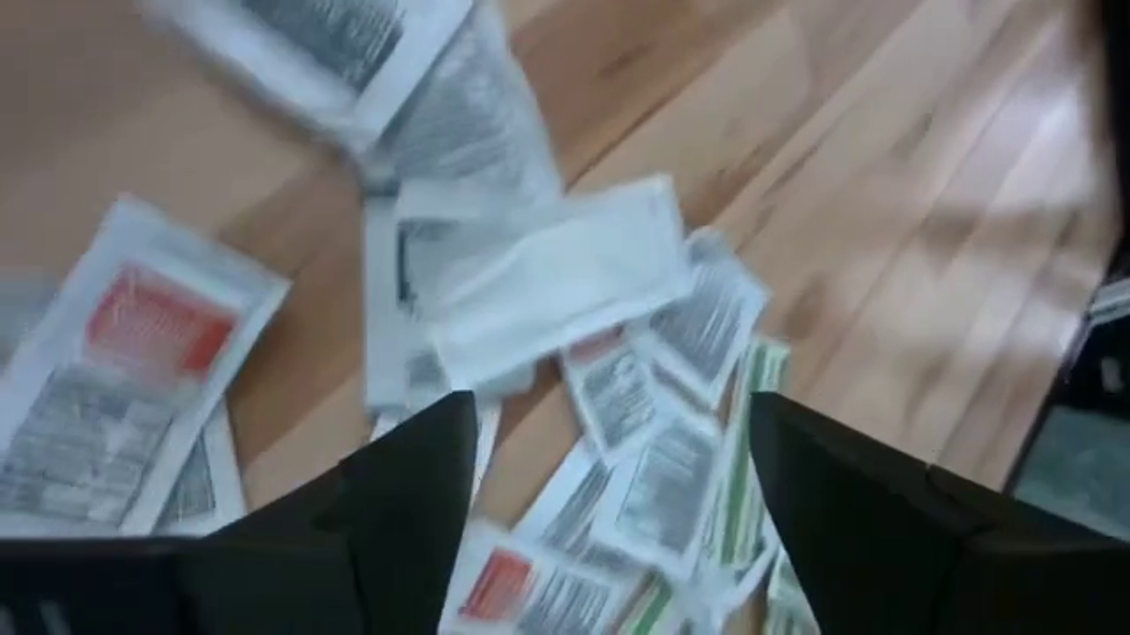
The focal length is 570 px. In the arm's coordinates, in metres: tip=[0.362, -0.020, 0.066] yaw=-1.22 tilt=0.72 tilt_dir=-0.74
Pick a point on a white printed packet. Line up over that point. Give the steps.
White printed packet: pixel (128, 360)
Going straight down, the gripper lands at: (473, 387)
Offset right in the image ≈ -0.075 m
Offset up in the image ≈ 0.013 m
Image right, in the arm's axes = (cos(yaw), sin(yaw)) = (cos(-1.22), sin(-1.22)) = (0.344, -0.939)
Image up, in the arm's axes = (-sin(yaw), cos(yaw)) = (0.939, 0.344)
Move = offset right * image right + offset up * image up = -0.075 * (0.344, -0.939) + 0.013 * (0.939, 0.344) = (-0.014, 0.075) m
New position = tip + move = (0.362, -0.020) + (-0.014, 0.075) = (0.348, 0.055) m
Length of the move = sqrt((-0.014)^2 + 0.075^2) = 0.076 m
Lined up to begin with (within 0.02 m)? 0.076 >= 0.02, so no
